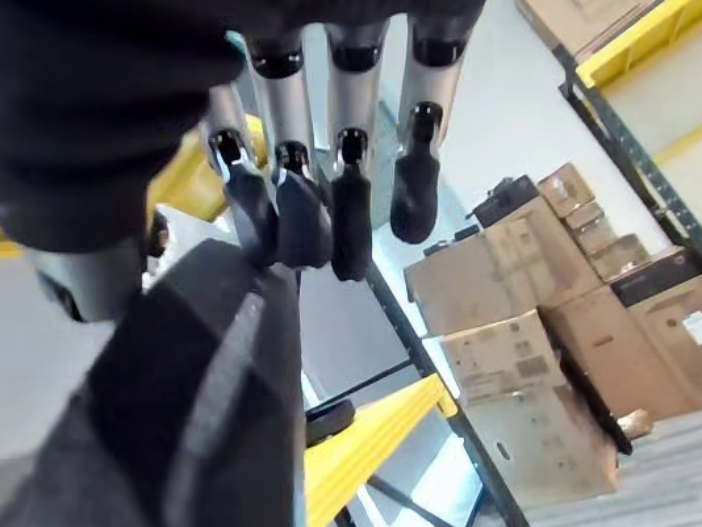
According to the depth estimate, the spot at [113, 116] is 0.057 meters from the camera.
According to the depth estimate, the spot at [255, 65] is 0.120 meters from the camera.
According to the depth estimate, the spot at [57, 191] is 0.062 meters from the camera.
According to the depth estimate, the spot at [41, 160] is 0.056 meters from the camera.
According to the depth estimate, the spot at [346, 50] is 0.120 meters from the camera.
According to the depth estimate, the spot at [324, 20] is 0.080 meters from the camera.
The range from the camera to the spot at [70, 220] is 0.067 meters.
